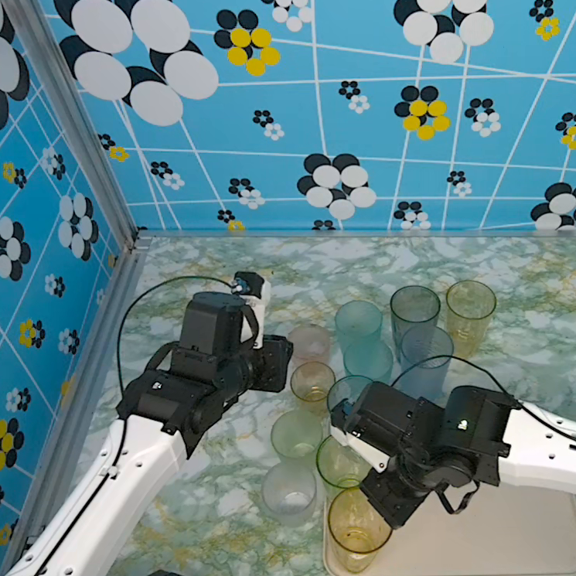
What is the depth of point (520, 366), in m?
1.029
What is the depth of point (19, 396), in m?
0.903
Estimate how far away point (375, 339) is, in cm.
94.4
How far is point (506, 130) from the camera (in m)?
1.079
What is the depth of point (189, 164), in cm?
113.7
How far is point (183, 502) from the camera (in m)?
0.876
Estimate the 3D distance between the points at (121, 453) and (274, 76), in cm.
71.1
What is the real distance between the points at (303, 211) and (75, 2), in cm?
54.7
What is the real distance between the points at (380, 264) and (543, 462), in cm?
73.4
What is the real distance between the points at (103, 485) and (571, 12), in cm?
92.6
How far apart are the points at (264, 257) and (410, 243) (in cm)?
31.1
